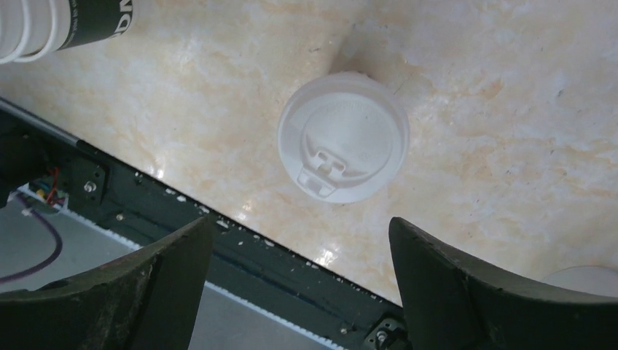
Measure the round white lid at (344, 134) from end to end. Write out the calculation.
Physical span ≈ 8.3 cm
Opposite edges: (289, 174), (394, 99)
Span in the image = √((394 − 289)² + (174 − 99)²) = 129 px
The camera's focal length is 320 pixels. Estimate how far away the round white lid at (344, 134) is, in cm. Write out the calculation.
Depth = focal length × physical span / span in the image = 320 × 8.3 / 129 = 20.6 cm
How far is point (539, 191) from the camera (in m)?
0.321
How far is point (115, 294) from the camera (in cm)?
7.0
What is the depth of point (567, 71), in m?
0.270
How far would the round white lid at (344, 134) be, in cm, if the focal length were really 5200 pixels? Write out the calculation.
Depth = focal length × physical span / span in the image = 5200 × 8.3 / 129 = 334.6 cm
